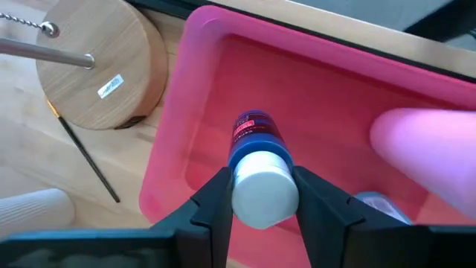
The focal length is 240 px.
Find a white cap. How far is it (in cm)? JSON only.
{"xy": [265, 196], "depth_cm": 9.3}
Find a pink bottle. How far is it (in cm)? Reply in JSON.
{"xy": [422, 138], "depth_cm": 15.0}
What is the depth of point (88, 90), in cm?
24.8
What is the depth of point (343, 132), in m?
0.235
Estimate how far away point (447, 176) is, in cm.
11.7
